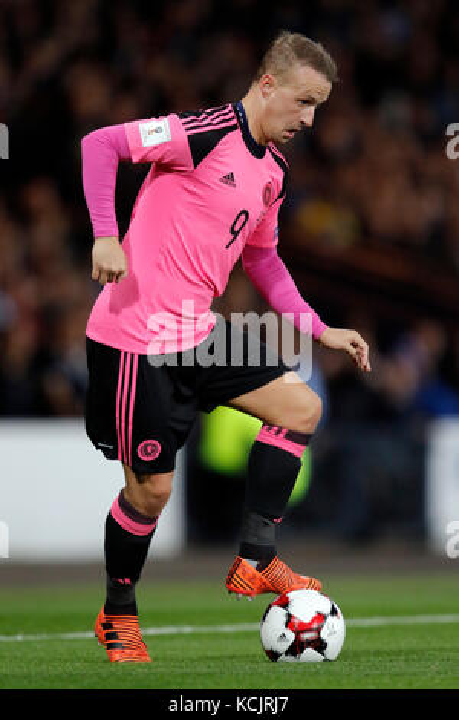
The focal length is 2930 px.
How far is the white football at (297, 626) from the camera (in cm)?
1114.1
